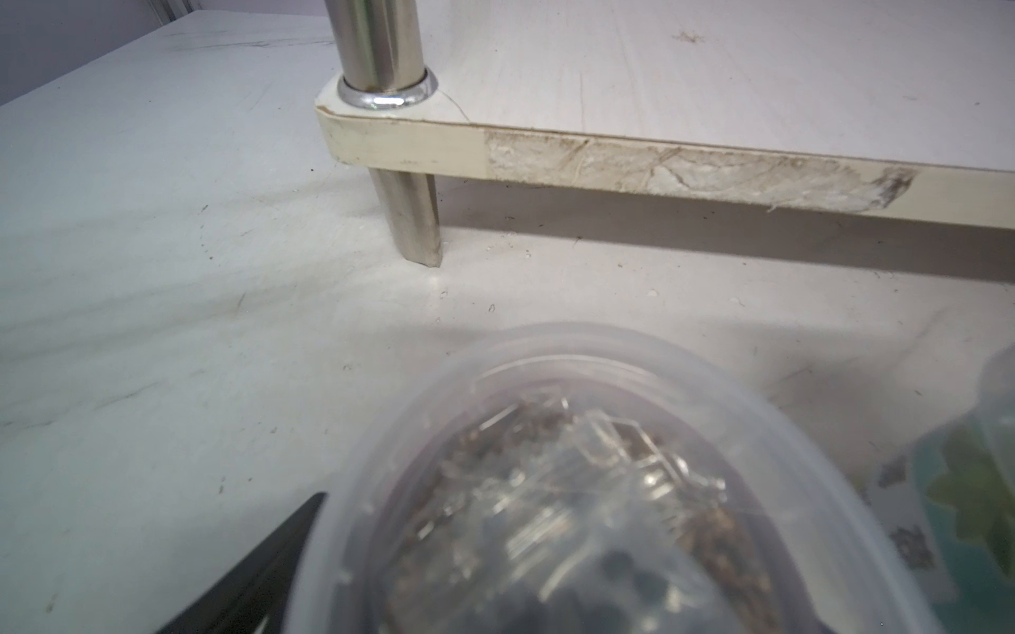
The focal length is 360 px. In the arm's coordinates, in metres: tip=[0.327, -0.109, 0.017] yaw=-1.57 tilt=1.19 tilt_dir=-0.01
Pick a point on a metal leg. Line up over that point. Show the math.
Metal leg: pixel (386, 80)
Spot straight below the gripper: (498, 520)
Gap right in the image ≈ -0.035 m
Gap up in the image ≈ 0.091 m
Image right, in the arm's axes = (cos(yaw), sin(yaw)) = (cos(-1.57), sin(-1.57)) = (0.001, -1.000)
Image up, in the arm's axes = (-sin(yaw), cos(yaw)) = (1.000, 0.001)
Move = gap right * image right + gap up * image up = -0.035 * (0.001, -1.000) + 0.091 * (1.000, 0.001) = (0.091, 0.035) m
New position = tip + move = (0.327, -0.109) + (0.091, 0.035) = (0.418, -0.074) m
Length of the move = sqrt(0.091^2 + 0.035^2) = 0.097 m
Lined up before the move (within 0.02 m)? 0.097 >= 0.02, so no
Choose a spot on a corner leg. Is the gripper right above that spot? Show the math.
Corner leg: pixel (407, 192)
Spot straight below the gripper: (498, 520)
Gap right in the image ≈ -0.034 m
Gap up in the image ≈ 0.090 m
Image right, in the arm's axes = (cos(yaw), sin(yaw)) = (cos(-1.57), sin(-1.57)) = (0.001, -1.000)
Image up, in the arm's axes = (-sin(yaw), cos(yaw)) = (1.000, 0.001)
Move = gap right * image right + gap up * image up = -0.034 * (0.001, -1.000) + 0.090 * (1.000, 0.001) = (0.090, 0.034) m
New position = tip + move = (0.327, -0.109) + (0.090, 0.034) = (0.417, -0.075) m
Length of the move = sqrt(0.090^2 + 0.034^2) = 0.096 m
Lined up (within 0.02 m)? 0.096 >= 0.02, so no
